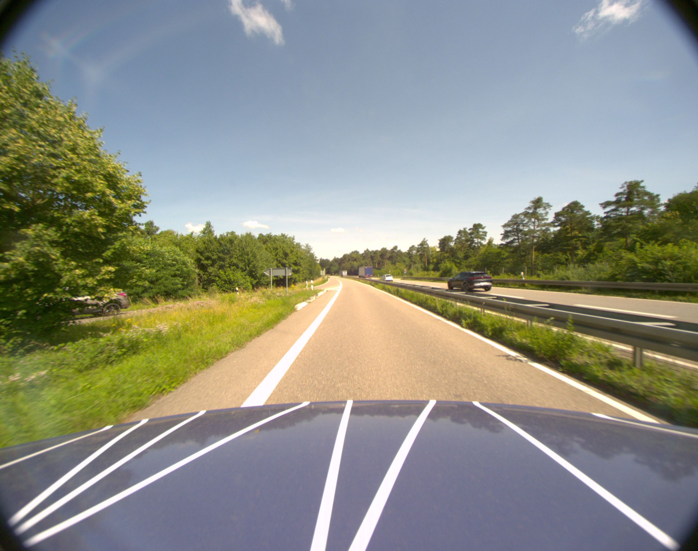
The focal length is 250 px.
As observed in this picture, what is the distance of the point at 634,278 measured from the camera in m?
12.0

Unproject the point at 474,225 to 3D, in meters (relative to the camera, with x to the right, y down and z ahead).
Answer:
(40.00, -17.21, 79.31)

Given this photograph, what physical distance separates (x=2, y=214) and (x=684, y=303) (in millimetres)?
20228

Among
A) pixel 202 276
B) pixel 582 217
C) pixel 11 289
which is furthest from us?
pixel 582 217

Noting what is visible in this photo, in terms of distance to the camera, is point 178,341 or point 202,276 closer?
point 178,341

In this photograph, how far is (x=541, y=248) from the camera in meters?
79.3

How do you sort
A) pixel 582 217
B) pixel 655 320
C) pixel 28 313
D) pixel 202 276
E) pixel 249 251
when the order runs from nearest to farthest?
pixel 28 313, pixel 655 320, pixel 202 276, pixel 249 251, pixel 582 217

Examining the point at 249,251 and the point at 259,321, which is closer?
the point at 259,321

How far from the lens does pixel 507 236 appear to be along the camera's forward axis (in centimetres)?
6702

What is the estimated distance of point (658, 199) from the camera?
44.4 metres

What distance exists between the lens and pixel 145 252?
6604 millimetres

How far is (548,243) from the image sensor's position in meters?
78.8

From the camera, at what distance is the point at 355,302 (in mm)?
15076

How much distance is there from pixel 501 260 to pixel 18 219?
78296mm

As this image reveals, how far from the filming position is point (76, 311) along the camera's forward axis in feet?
20.4

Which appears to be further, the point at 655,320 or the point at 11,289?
the point at 655,320

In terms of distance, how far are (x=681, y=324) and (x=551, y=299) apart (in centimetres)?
621

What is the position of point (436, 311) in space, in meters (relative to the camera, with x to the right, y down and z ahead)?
(3.46, 1.32, 9.80)

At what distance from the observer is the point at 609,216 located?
47.1 metres

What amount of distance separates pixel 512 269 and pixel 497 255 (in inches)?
257

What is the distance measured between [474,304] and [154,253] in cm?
2694

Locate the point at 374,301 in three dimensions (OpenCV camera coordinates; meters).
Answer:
(1.49, 1.43, 15.23)

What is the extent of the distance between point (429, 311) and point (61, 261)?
11119 mm
